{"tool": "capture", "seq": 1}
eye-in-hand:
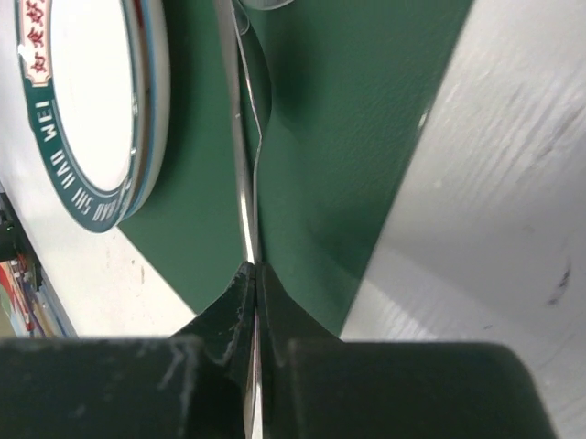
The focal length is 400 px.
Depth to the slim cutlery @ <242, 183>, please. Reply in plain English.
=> As far as I can tell, the slim cutlery @ <242, 183> is 7.2 inches from the camera.
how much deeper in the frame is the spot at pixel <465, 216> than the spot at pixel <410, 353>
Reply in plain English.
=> Subtracting the depth of the spot at pixel <410, 353> from that of the spot at pixel <465, 216> gives 3.5 inches.
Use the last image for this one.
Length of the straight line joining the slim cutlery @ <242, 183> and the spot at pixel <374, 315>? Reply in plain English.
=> The direct distance between the slim cutlery @ <242, 183> and the spot at pixel <374, 315> works out to 3.2 inches.
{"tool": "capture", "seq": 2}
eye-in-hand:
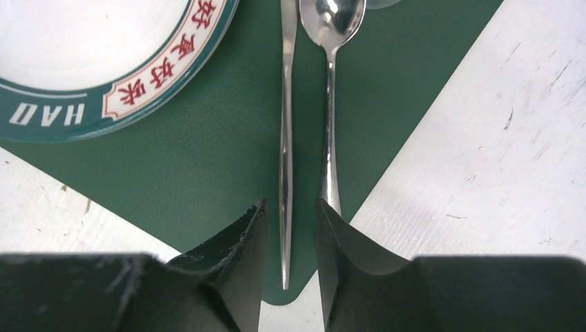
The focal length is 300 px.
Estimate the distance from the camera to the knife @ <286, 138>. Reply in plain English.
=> The knife @ <286, 138> has a depth from the camera of 7.0 inches.
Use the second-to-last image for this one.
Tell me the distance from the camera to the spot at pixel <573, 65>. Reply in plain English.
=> Looking through the camera, the spot at pixel <573, 65> is about 3.8 inches away.
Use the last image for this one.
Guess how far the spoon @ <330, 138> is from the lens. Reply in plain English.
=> Seen from the camera, the spoon @ <330, 138> lies at a depth of 7.1 inches.
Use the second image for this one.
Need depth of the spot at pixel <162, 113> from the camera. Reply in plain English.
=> The distance between the lens and the spot at pixel <162, 113> is 6.9 inches.
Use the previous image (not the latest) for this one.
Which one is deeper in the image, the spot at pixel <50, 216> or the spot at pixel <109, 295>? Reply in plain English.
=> Comparing how far the spot at pixel <109, 295> and the spot at pixel <50, 216> are from the camera, the farther is the spot at pixel <50, 216>.
